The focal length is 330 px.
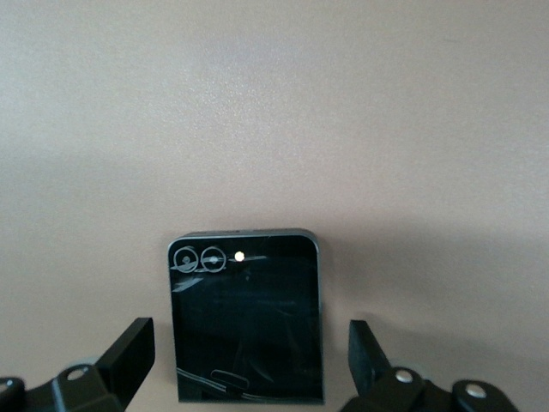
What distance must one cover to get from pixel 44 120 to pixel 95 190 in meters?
0.046

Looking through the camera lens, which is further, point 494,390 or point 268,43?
point 268,43

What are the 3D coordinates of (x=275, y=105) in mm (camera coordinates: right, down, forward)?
(0, -50, 161)

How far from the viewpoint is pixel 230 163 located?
0.543ft

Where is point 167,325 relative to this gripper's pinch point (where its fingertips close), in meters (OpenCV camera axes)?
(-0.047, 0.003, 0.012)

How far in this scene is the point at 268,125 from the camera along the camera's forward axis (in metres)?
0.162

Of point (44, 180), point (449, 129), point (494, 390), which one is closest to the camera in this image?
point (494, 390)

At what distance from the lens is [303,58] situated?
158 millimetres

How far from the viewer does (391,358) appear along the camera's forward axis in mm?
165

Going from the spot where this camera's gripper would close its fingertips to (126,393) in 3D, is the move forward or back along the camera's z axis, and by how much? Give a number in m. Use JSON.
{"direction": "back", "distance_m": 0.043}

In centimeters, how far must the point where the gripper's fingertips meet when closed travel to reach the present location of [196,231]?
5.7

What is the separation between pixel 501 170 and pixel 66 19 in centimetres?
22.7

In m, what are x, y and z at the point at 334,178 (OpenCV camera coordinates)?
(0.028, -0.014, 0.161)

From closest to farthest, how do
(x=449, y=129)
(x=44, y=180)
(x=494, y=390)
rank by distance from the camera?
(x=494, y=390) → (x=449, y=129) → (x=44, y=180)

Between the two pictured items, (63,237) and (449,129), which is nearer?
(449,129)

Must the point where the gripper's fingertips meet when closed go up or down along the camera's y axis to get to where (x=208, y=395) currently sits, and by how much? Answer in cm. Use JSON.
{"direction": "down", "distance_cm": 3.3}

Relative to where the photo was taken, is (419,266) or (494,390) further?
(419,266)

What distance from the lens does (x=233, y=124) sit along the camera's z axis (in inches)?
6.45

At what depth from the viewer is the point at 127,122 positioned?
0.556ft

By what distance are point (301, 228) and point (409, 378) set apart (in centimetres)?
7.9

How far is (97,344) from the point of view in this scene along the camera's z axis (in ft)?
0.594

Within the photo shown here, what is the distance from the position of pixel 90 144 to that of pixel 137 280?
0.247 feet

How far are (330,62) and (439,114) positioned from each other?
0.057 metres

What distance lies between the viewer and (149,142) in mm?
169

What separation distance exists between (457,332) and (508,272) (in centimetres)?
3.7

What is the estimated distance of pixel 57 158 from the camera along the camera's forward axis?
17.5 centimetres

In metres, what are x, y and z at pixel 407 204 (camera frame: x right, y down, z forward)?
(0.062, -0.001, 0.159)
